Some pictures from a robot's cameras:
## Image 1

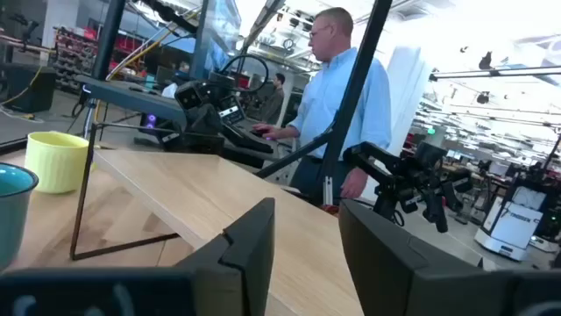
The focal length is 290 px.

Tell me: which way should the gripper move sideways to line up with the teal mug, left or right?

left

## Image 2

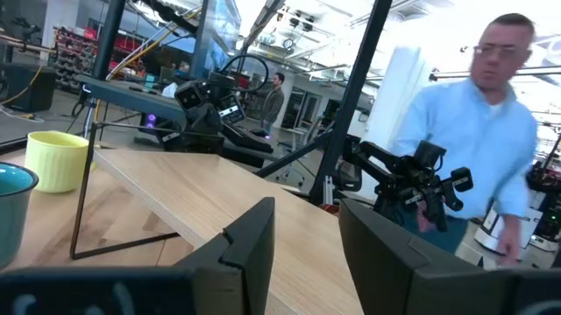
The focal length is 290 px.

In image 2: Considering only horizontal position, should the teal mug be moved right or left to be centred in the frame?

right

